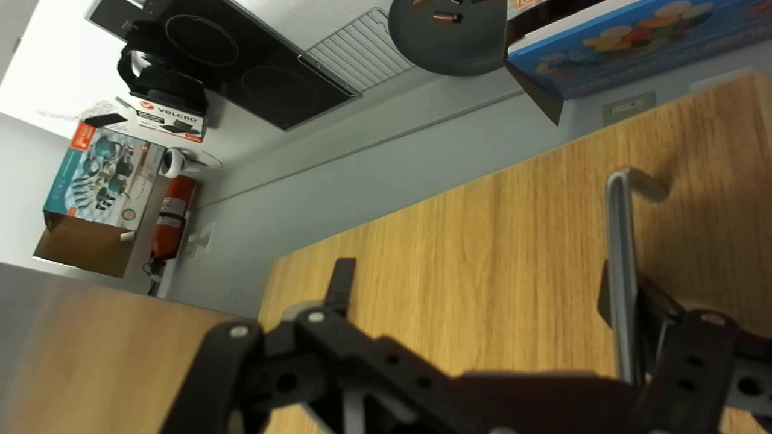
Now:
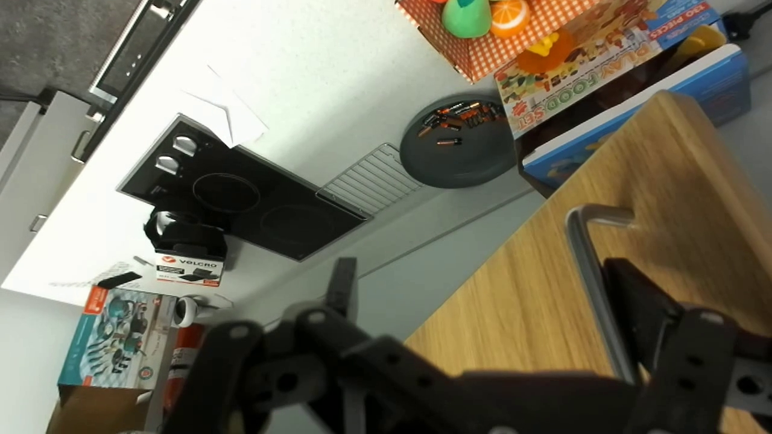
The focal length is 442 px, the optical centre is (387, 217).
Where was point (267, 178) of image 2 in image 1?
[245, 30]
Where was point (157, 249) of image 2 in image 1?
[132, 92]
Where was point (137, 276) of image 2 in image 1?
[123, 119]
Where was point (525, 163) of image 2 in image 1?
[510, 50]
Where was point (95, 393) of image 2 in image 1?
[82, 225]
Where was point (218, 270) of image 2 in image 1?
[198, 126]
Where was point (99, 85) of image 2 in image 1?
out of view
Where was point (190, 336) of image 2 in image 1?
[180, 188]
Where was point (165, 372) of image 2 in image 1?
[152, 217]
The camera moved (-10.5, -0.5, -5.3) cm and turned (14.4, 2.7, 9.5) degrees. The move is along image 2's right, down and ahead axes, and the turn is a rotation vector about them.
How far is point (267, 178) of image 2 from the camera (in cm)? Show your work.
Same point in image 1: (245, 30)
Lens distortion: small
With the camera's turn undone = (245, 30) rotated by (-14.4, -2.7, -9.5) degrees = (213, 174)
Disparity in x = 213 - 267 = -54 px
Pixels from centre = 213 - 387 = -174 px
Depth = (focal length * move right - pixels from centre * move ahead) / disparity = (442 * (-10.5) - (-174) * (-5.3)) / (-54) = (-4641 - 922.2) / (-54) = -5563.2 / (-54) = 103.0 cm
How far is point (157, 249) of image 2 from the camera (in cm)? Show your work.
Same point in image 1: (132, 92)
Lens distortion: small
With the camera's turn undone = (132, 92) rotated by (-14.4, -2.7, -9.5) degrees = (103, 249)
Disparity in x = 103 - 157 = -54 px
Pixels from centre = 103 - 387 = -284 px
Depth = (focal length * move right - pixels from centre * move ahead) / disparity = (442 * (-10.5) - (-284) * (-5.3)) / (-54) = (-4641 - 1505.2) / (-54) = -6146.2 / (-54) = 113.8 cm
